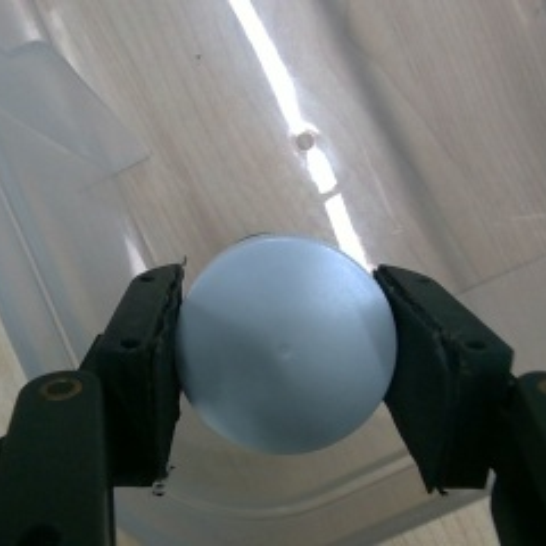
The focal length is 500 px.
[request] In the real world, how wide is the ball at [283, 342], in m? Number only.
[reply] 0.04
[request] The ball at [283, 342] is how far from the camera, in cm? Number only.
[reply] 8
